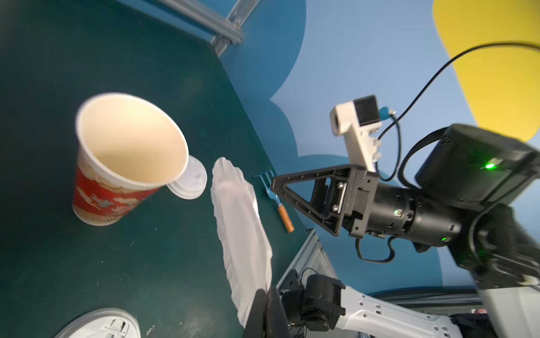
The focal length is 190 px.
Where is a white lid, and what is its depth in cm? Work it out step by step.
Location: (188, 187)
Edges: (179, 196), (203, 164)
Apparent span = sqrt((203 - 179)^2 + (196 - 164)^2) = 40 px
Real span: about 7.8 cm
Distance from the camera = focal length * real span / apparent span = 190 * 7.8 / 40 = 37.0 cm
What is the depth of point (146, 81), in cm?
38.9
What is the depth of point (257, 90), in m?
0.622
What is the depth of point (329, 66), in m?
0.517
